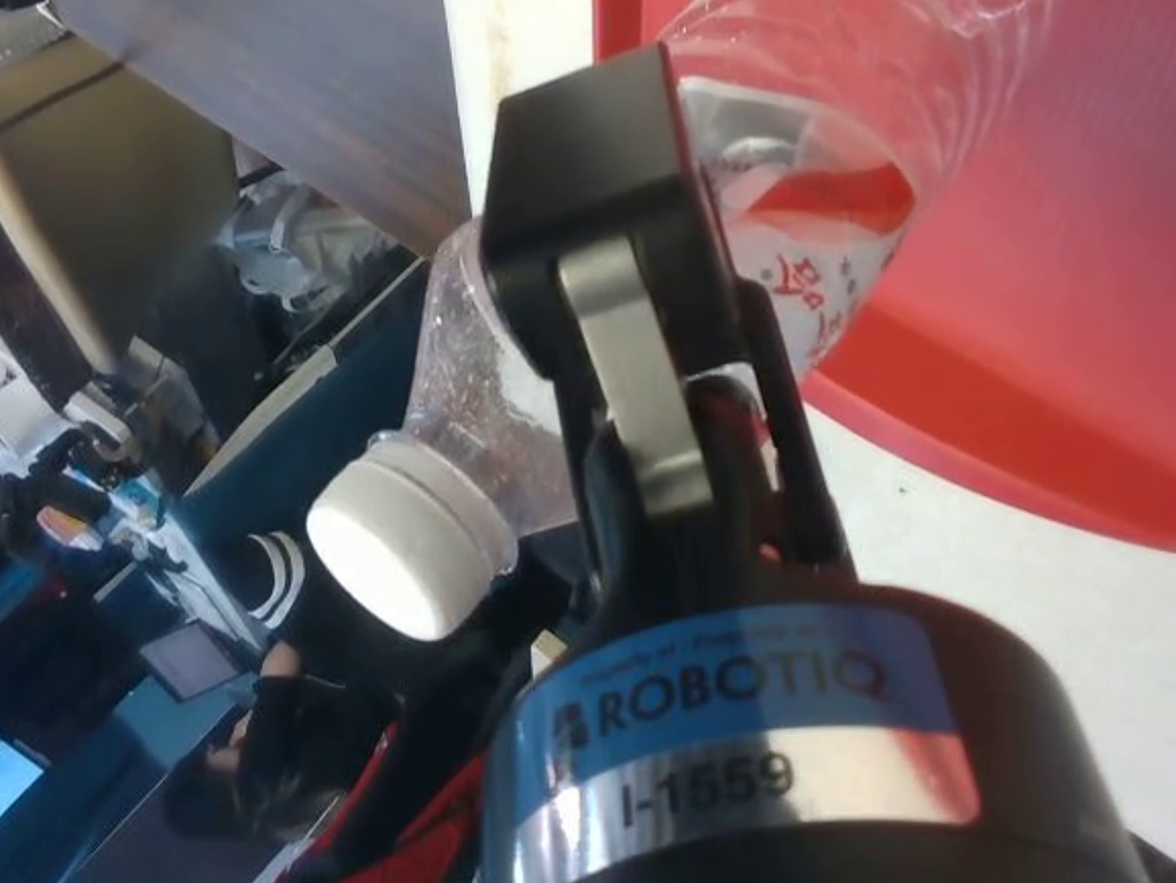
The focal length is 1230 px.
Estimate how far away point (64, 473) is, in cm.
207.4
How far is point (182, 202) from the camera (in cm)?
181.8
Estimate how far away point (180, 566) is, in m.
2.592
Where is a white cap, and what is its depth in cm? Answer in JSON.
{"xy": [405, 532], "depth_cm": 21.9}
